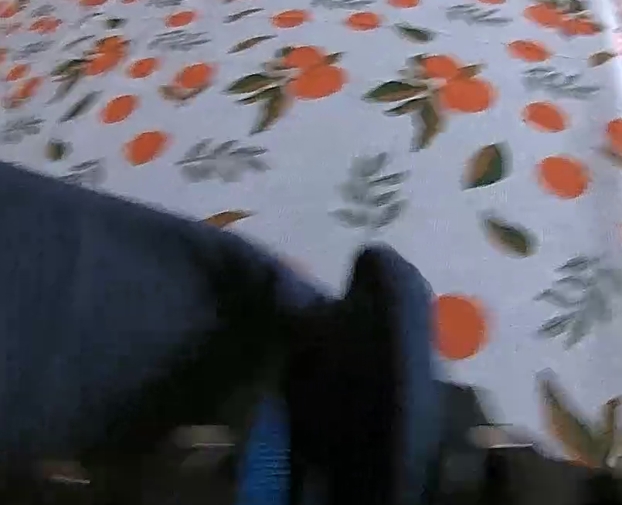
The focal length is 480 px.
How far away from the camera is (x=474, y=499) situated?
6.9cm

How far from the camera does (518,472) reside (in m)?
0.07

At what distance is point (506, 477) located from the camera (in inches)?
2.64

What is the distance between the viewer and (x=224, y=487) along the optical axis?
0.07 m

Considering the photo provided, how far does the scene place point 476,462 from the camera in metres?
0.07

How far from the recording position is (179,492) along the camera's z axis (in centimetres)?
6.3

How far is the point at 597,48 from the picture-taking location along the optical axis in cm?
20.5

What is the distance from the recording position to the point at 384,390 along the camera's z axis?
0.274ft

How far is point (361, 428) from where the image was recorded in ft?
0.27
